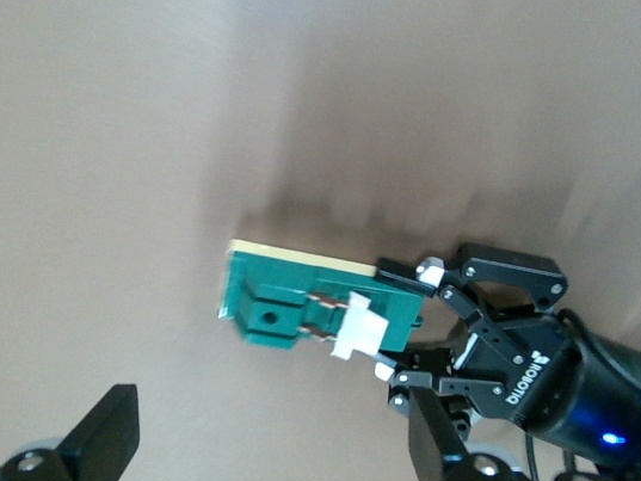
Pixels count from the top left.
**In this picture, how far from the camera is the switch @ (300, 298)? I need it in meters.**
0.251 m.

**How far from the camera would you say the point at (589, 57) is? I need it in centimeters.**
24.7 cm.

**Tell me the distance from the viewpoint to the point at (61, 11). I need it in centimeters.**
22.3 cm.

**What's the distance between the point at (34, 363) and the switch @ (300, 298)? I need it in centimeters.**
20.5 cm.

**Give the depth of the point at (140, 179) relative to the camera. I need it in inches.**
10.3 in.

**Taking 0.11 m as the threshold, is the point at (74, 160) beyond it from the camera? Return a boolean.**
True

